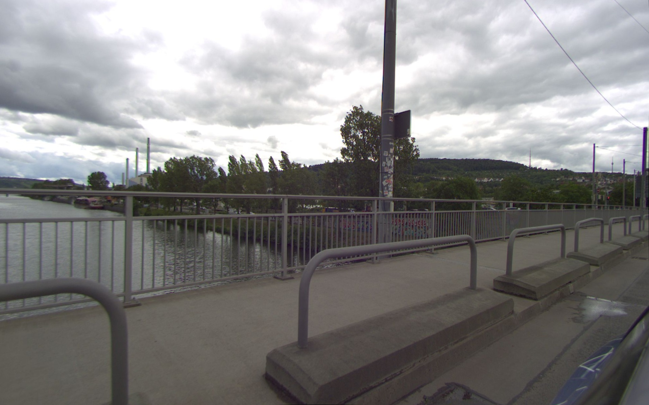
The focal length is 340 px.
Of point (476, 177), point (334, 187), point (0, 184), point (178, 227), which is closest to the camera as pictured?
point (0, 184)

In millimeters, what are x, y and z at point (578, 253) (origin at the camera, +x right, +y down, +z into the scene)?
(5975, 1227, 7772)

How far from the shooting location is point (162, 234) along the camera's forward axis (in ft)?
13.1

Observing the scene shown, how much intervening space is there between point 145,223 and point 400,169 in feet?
204

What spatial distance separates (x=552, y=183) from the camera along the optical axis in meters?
46.1

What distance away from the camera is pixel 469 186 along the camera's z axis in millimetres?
52312

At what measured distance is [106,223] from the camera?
12.7ft

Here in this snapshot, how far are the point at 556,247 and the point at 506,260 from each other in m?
3.12

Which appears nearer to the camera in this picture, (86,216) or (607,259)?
(86,216)

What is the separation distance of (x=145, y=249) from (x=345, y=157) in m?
66.0

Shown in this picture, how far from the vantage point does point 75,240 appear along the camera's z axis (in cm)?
369

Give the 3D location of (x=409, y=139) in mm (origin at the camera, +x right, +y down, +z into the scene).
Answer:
(17090, -10895, 64388)

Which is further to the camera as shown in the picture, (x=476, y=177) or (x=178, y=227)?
(x=476, y=177)

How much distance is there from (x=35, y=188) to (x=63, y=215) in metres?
0.36

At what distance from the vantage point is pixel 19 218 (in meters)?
3.37

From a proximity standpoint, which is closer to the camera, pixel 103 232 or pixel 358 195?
pixel 103 232

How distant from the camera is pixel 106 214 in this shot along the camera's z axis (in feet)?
12.7

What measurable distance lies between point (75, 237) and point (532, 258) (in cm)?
872

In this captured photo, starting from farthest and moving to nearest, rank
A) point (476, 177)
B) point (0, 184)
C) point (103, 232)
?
1. point (476, 177)
2. point (103, 232)
3. point (0, 184)

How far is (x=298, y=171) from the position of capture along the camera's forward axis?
79.8m

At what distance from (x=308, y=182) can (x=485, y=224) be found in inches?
2744

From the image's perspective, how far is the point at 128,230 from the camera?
3.99m

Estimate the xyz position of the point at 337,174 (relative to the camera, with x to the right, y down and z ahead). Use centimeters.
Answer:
(391, -536, 7738)
